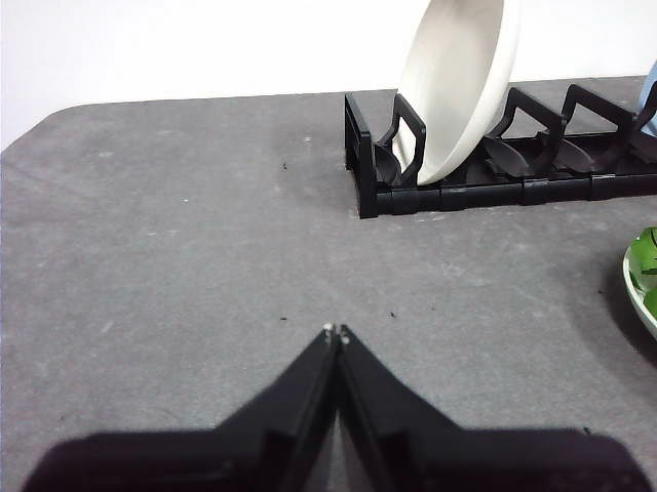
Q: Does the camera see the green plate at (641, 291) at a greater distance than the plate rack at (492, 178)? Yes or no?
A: no
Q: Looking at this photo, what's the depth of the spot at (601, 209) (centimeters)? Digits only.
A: 41.8
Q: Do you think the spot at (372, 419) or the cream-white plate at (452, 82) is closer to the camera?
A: spot at (372, 419)
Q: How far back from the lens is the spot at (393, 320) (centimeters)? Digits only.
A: 30.7
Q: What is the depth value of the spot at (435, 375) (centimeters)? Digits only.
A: 26.9
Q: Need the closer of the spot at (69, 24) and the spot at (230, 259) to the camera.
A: spot at (230, 259)
